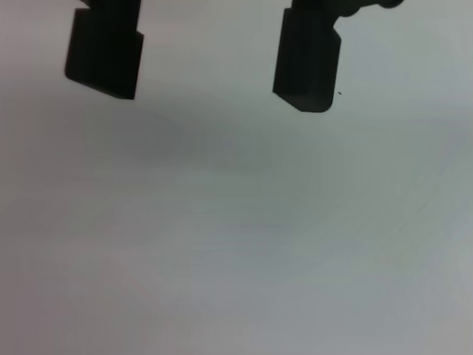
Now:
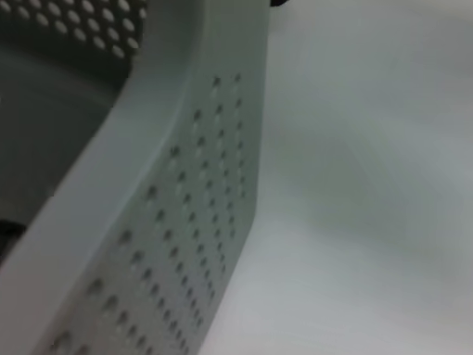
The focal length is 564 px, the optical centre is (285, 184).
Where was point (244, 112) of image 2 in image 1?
out of view
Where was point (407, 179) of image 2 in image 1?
[80, 313]
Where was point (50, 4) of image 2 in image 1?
out of view
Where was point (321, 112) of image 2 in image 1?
out of view
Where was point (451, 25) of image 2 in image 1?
[110, 106]
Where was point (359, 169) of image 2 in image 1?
[15, 321]
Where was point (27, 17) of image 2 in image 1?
out of view
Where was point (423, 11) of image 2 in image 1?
[75, 98]
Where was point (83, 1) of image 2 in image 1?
out of view
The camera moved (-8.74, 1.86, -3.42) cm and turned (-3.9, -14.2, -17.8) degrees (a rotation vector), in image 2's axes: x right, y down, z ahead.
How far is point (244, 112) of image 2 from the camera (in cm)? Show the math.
Same point in image 1: out of view, so can't triangulate
Depth by eye ≈ 15.5 cm
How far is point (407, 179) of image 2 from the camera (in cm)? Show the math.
Same point in image 1: (80, 313)
Lens distortion: small
Corrected for the turn = (80, 313) rotated by (3.9, 14.2, 17.8) degrees = (206, 224)
Disparity in x = 206 − 407 = -201 px
Pixels from centre = 206 − 285 = -79 px
Depth = (focal length × move right − pixels from centre × move ahead) / disparity = (564 × (-8.74) − (-79) × (-3.42)) / (-201) = (-4929.36 − 270.18) / (-201) = -5199.54 / (-201) = 25.9 cm
